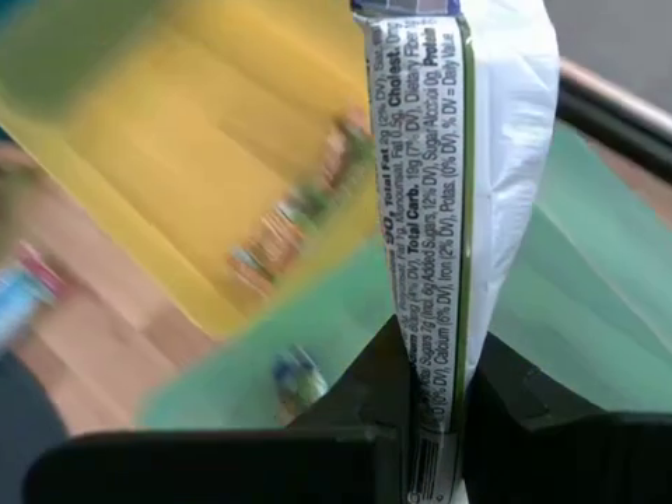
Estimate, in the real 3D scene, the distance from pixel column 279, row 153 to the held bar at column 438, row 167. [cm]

26.7 centimetres

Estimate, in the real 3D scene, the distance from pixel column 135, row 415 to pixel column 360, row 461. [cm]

29.3 centimetres

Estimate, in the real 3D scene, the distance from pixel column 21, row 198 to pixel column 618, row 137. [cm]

40.8 centimetres

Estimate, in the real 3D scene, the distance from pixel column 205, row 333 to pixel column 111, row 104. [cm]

19.4 centimetres

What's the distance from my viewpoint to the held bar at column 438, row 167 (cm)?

6.3 centimetres

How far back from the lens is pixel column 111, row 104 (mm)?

357 millimetres

